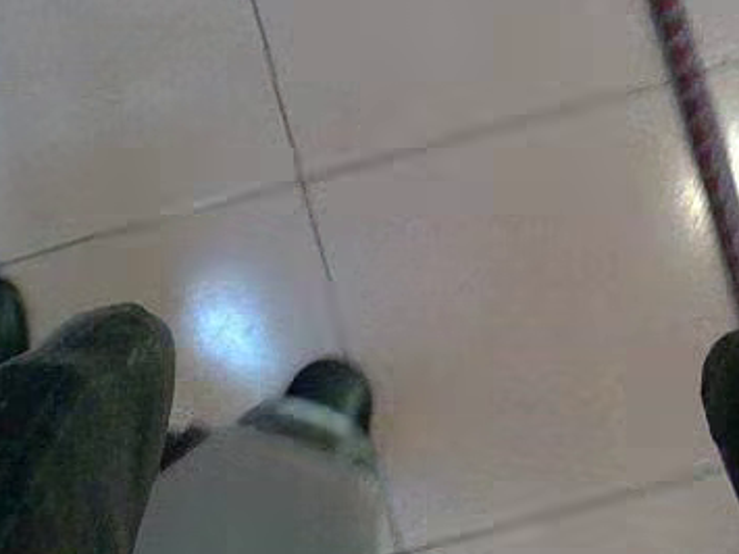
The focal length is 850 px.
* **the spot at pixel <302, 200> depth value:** 630 mm
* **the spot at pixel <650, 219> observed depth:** 620 mm
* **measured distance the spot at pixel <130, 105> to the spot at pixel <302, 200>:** 152 mm
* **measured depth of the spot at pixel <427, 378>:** 622 mm
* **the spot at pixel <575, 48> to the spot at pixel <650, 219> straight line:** 138 mm
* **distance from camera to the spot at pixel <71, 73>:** 639 mm
